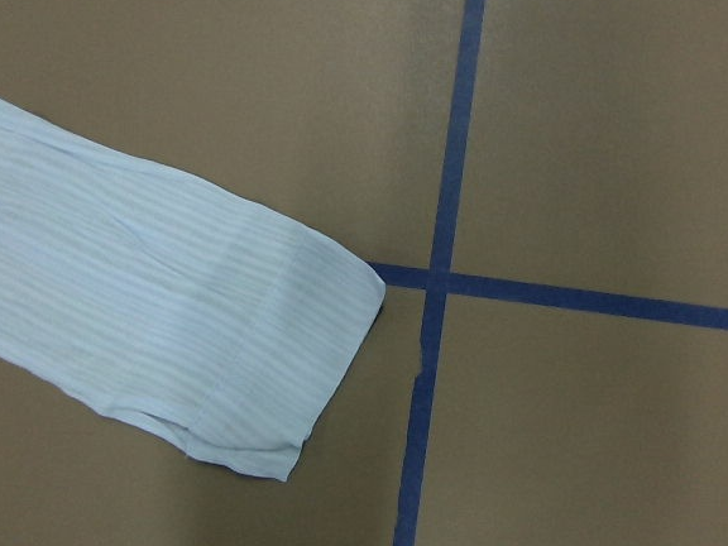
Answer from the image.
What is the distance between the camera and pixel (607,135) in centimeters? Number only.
27.7
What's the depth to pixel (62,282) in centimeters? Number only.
29.1
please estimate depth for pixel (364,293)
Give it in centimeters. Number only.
27.5
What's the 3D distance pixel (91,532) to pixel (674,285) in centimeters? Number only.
29.7
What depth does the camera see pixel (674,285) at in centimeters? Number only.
26.8
